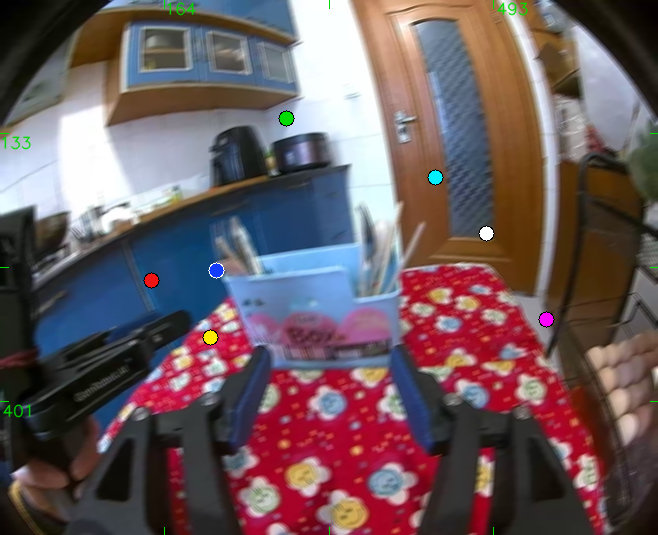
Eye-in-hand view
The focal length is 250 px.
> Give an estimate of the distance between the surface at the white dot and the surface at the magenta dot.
About 582 mm, straight-line.
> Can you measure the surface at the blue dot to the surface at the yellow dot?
Just about 387 mm.
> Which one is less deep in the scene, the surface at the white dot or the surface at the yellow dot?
Looks like the surface at the yellow dot.
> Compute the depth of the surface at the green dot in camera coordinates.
Looks like 1377 mm.
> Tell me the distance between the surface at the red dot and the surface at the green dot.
roughly 1380 mm
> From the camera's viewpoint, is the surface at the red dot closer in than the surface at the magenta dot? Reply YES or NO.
YES
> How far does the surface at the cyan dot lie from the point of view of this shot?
Around 1160 mm.
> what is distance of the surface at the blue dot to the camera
Estimated at 742 mm.
